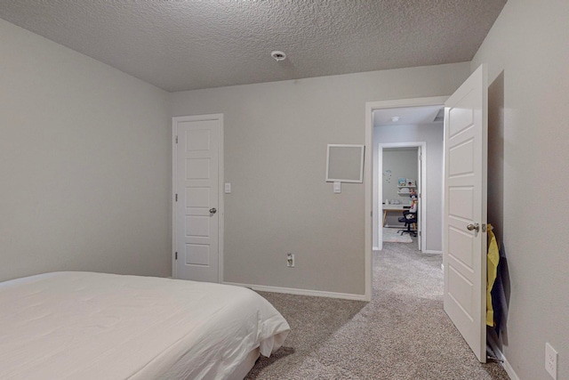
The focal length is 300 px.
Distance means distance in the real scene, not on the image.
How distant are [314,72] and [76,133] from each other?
7.62 feet

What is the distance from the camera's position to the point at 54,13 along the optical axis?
2072 millimetres

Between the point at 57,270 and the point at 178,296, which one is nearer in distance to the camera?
the point at 178,296

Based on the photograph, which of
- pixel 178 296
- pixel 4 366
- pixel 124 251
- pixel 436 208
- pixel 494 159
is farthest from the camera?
pixel 436 208

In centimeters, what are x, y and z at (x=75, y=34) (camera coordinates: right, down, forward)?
(-165, -122, 236)

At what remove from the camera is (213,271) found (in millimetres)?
3686

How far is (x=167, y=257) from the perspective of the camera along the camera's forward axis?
377 centimetres

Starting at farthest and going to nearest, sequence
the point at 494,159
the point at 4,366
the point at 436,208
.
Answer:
the point at 436,208, the point at 494,159, the point at 4,366

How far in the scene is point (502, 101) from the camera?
204 cm

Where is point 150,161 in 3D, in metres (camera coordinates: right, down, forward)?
(-1.58, -0.34, 3.53)

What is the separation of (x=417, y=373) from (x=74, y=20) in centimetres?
335

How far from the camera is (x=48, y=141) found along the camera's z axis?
2.42 meters

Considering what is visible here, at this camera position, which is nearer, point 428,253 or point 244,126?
point 244,126

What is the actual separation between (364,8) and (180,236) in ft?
10.4

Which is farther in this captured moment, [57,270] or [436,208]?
[436,208]

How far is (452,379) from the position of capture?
1829mm

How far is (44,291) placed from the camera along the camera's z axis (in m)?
1.89

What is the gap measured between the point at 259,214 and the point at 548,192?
2609 mm

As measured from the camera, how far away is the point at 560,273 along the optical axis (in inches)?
52.5

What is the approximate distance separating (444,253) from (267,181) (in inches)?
77.4

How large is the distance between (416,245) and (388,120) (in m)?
2.73

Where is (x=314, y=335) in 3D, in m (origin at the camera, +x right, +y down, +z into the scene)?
(0.23, 1.15, 2.36)

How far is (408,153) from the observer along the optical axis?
9.23 m
